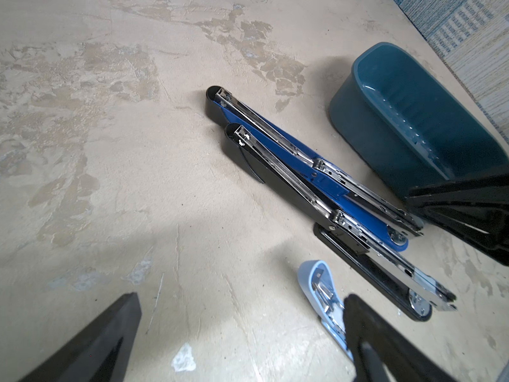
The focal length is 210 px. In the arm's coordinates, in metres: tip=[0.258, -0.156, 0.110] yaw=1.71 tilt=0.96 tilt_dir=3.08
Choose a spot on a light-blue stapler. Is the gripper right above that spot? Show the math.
Light-blue stapler: at (319, 287)
Going straight down, the gripper lands at: (205, 304)
Gap right in the image ~ 0.093 m
Gap up in the image ~ 0.011 m
Image right, in the arm's axes = (cos(yaw), sin(yaw)) = (cos(1.71), sin(1.71)) = (-0.139, 0.990)
Image up, in the arm's axes = (-sin(yaw), cos(yaw)) = (-0.990, -0.139)
Move = gap right * image right + gap up * image up = 0.093 * (-0.139, 0.990) + 0.011 * (-0.990, -0.139) = (-0.024, 0.091) m
Target = tip + move = (0.258, -0.156) + (-0.024, 0.091) = (0.234, -0.065) m
Length of the move = sqrt((-0.024)**2 + 0.091**2) = 0.094 m
Lined up (within 0.02 m)? 0.094 >= 0.02, so no
